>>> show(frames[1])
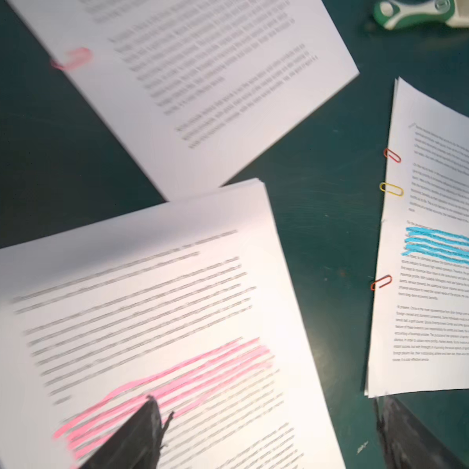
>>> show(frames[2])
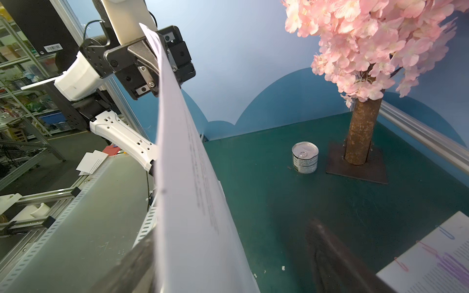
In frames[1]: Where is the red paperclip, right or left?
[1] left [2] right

[1]

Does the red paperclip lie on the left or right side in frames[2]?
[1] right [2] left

[1]

